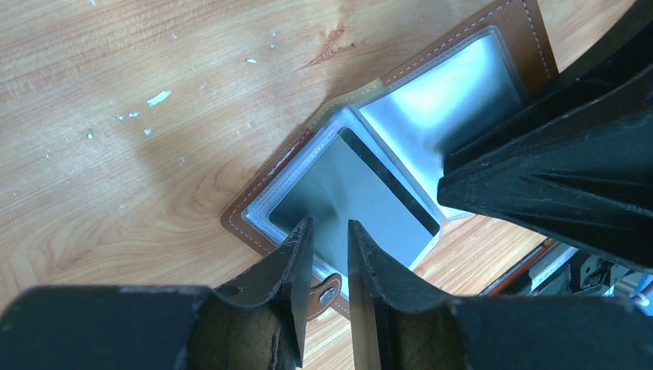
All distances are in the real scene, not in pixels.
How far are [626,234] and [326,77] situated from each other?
132mm

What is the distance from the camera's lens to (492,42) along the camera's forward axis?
0.464ft

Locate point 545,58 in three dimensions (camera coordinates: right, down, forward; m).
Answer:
(0.096, -0.058, 0.148)

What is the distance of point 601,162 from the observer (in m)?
0.107

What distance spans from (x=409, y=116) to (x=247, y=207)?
0.083m

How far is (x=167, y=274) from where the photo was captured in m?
0.143

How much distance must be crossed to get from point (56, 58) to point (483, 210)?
165mm

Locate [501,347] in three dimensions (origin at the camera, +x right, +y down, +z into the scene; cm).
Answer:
(1.6, 1.5, 3.1)

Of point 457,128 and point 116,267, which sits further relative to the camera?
point 457,128

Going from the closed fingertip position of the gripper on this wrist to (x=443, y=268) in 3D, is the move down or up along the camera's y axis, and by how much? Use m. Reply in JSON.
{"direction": "down", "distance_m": 0.037}

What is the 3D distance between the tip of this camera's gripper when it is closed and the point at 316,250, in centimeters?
1.6

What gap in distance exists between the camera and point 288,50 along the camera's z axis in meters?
0.139

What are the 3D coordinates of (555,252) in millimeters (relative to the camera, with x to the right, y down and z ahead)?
(198, 57, 293)

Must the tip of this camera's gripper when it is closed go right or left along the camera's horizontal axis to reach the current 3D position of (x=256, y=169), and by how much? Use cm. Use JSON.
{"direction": "left", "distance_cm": 3.2}

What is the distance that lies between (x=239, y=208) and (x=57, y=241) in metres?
0.066

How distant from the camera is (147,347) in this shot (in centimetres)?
3.0

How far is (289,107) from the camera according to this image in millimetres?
146

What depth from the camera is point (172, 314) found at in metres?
0.032

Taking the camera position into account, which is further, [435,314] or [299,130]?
[299,130]

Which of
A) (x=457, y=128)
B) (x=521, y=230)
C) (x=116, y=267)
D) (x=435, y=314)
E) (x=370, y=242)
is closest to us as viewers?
(x=435, y=314)

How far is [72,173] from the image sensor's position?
11.8 cm

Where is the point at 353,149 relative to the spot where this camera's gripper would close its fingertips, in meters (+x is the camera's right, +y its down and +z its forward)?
(0.011, -0.035, 0.002)

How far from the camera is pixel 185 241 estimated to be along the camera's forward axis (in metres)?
0.143

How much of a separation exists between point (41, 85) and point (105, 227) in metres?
0.053

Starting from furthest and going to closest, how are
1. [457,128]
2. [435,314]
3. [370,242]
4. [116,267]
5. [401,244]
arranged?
[401,244] → [457,128] → [116,267] → [370,242] → [435,314]

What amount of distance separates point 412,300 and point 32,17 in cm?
13.8

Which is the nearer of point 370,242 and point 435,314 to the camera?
point 435,314
